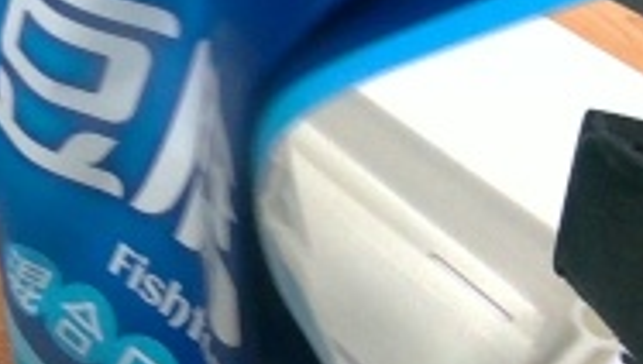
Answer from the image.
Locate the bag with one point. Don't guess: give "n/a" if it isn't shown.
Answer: (122,156)
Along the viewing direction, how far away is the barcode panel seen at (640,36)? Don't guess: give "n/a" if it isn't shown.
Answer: n/a
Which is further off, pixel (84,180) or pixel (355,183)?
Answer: pixel (355,183)
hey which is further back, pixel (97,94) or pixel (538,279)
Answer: pixel (538,279)
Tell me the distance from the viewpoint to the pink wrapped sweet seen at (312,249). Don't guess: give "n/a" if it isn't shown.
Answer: n/a
